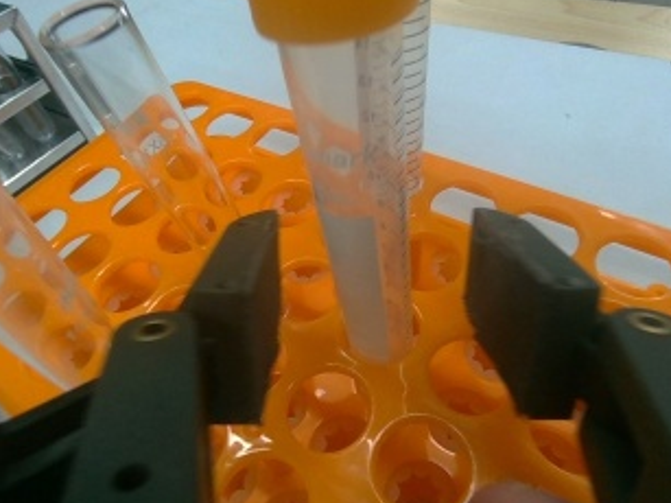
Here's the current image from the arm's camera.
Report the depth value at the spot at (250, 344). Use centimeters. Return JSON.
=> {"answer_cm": 7.0}
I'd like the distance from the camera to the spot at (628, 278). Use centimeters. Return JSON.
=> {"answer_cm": 16.5}
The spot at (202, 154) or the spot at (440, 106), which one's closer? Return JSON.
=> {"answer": "spot at (202, 154)"}
